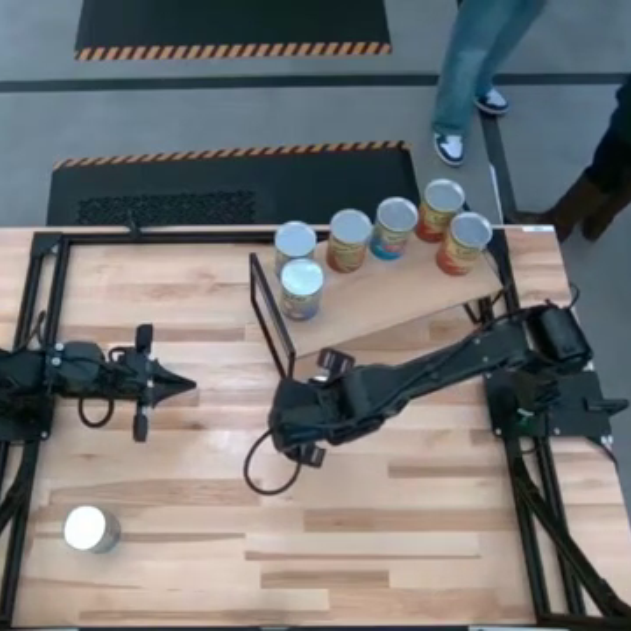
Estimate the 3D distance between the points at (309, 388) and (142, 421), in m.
0.26
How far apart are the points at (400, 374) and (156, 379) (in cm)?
41.1
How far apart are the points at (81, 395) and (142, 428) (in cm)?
11.1
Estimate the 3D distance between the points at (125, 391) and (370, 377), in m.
0.38
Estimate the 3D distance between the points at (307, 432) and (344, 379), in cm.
8.8
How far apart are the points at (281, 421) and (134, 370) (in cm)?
24.5
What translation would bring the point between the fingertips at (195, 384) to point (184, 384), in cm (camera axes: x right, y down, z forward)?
-1.6, -0.2, -1.3
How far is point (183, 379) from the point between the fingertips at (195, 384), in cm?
2.4
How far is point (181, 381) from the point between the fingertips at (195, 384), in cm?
2.6
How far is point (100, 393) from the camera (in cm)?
86.6
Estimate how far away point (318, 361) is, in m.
0.87
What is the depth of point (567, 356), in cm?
66.2
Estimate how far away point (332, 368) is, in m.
0.86
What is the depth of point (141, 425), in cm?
84.6
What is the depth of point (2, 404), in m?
0.89
